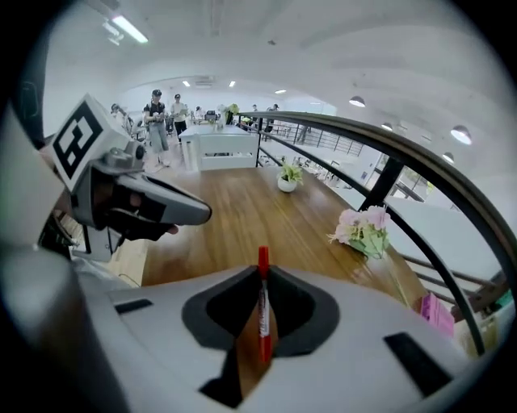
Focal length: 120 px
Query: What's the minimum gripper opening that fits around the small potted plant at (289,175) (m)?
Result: About 0.071 metres.
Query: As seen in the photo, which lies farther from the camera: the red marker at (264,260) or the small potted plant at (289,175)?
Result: That would be the small potted plant.
